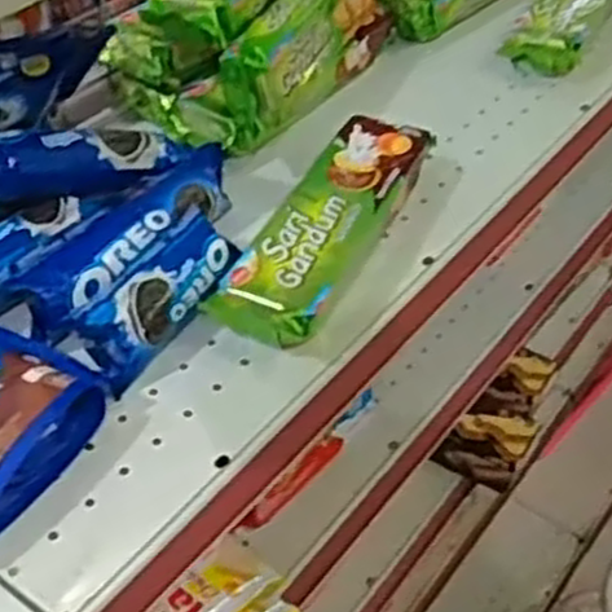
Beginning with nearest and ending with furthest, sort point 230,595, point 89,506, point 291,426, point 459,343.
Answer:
point 89,506 < point 291,426 < point 230,595 < point 459,343

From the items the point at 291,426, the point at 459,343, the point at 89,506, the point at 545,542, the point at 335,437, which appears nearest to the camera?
the point at 89,506

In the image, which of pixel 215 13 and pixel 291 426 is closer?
pixel 291 426

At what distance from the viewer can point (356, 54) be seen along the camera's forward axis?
30.36 inches

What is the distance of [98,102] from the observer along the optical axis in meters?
0.741

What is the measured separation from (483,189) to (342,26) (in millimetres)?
171

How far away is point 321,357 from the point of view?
1.890 feet

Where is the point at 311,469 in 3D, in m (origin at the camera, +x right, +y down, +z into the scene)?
(0.004, 0.123, 0.742)

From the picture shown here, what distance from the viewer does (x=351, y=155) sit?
0.652m

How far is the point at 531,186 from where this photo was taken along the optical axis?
0.738 meters

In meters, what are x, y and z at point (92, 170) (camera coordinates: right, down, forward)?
(-0.134, -0.085, 0.611)

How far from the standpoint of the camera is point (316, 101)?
0.732m

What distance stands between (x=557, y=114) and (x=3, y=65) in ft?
1.425

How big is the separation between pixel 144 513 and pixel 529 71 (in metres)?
0.505

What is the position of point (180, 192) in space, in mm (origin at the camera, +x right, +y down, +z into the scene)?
(-78, -71, 609)

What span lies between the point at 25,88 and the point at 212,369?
0.204 meters

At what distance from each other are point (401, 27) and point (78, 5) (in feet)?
0.862

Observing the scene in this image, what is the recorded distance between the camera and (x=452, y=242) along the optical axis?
649 millimetres

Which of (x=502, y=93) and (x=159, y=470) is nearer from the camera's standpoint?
(x=159, y=470)

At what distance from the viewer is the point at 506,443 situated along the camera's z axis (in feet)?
3.270

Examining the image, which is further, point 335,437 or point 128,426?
point 335,437

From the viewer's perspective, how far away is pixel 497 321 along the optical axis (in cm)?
90.1

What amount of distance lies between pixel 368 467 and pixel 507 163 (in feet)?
0.833
